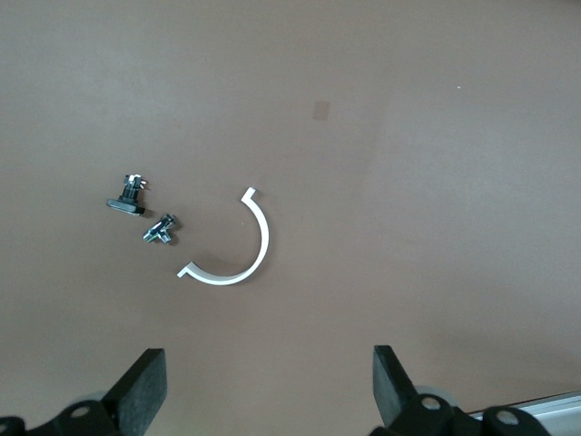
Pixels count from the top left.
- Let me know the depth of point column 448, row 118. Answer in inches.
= 21.3
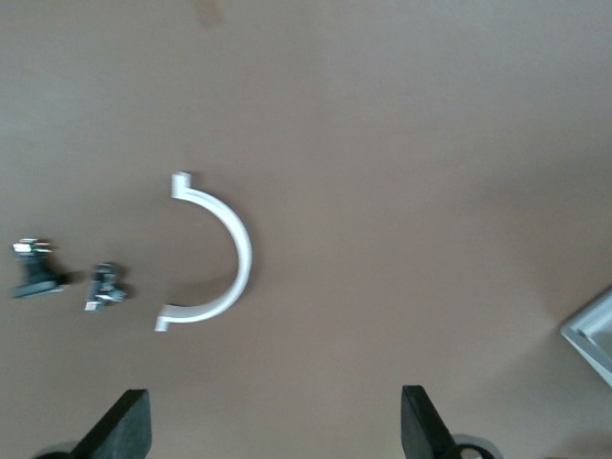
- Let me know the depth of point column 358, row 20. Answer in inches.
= 16.9
